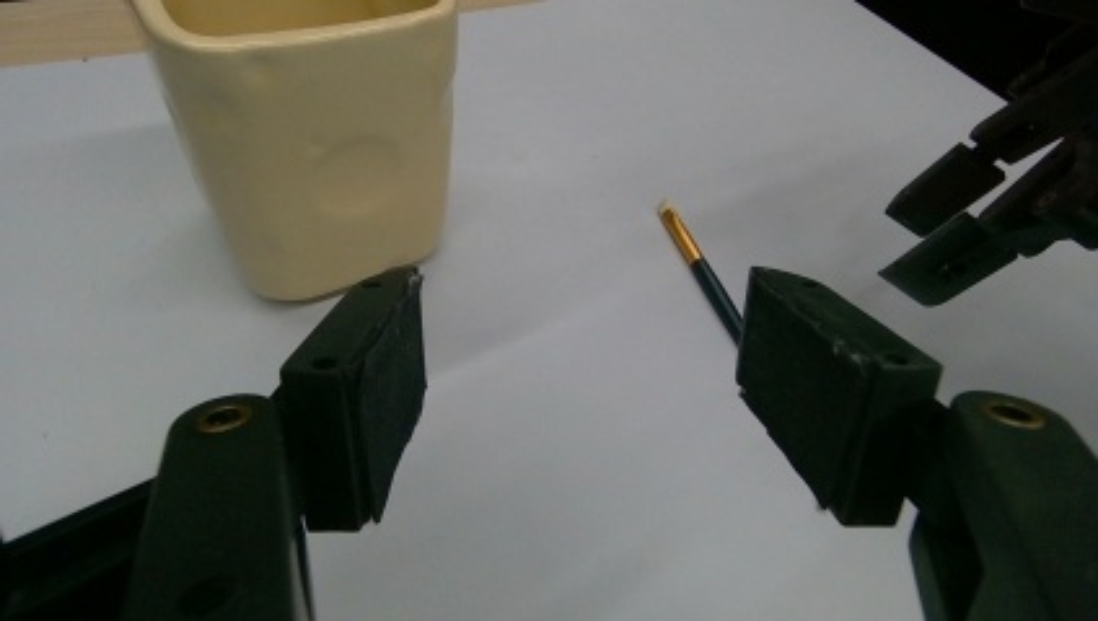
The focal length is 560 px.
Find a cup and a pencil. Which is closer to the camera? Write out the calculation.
Cup: at (306, 84), depth ~ 14.9 cm
Pencil: at (710, 285), depth ~ 26.4 cm
Compare the depths: 14.9 < 26.4
Closer to the camera: cup
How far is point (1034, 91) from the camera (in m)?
0.209
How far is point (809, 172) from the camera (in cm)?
34.3
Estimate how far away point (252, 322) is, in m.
0.215
